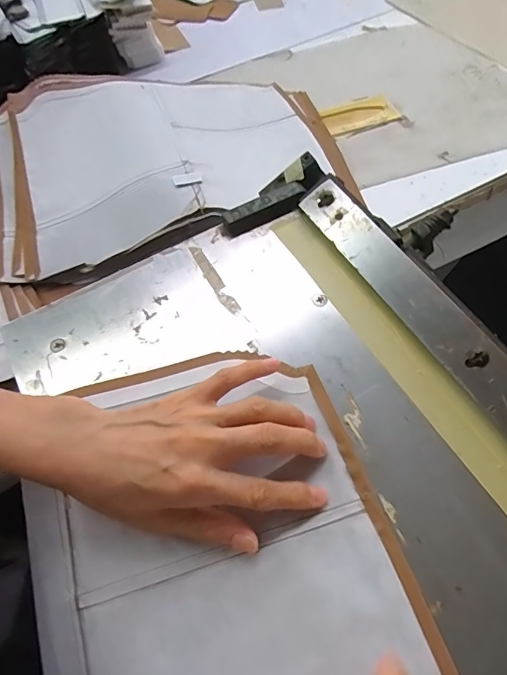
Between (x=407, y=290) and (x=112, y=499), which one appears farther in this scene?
(x=407, y=290)

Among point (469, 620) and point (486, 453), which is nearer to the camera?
point (469, 620)

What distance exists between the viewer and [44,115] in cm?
60.9

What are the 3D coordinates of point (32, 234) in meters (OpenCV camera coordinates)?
(-0.269, -0.126, 0.528)

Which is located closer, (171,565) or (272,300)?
(171,565)

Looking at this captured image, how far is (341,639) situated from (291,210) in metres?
0.325

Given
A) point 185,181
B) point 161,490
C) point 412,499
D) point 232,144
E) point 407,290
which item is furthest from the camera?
point 232,144

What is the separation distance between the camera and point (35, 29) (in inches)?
27.09

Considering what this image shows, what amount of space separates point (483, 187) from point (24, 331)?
0.575 metres

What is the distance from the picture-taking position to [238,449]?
25.8 centimetres

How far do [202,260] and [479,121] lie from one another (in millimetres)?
525

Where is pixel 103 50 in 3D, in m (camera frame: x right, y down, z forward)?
(-0.255, -0.487, 0.729)

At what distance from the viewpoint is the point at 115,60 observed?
2.433 ft

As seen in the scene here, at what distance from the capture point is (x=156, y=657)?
0.829ft

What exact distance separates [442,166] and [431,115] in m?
0.117

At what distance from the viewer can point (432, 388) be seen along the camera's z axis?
32.0 centimetres

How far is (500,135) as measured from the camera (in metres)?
0.629

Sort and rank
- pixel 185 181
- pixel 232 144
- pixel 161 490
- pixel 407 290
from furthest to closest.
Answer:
1. pixel 232 144
2. pixel 185 181
3. pixel 407 290
4. pixel 161 490

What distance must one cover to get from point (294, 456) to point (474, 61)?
775mm

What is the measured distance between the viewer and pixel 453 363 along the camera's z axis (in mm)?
316

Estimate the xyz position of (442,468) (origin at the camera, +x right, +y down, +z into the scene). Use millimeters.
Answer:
(127, 88, 296)

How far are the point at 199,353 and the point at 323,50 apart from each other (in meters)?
0.719

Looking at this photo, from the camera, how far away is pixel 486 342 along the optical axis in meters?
0.310
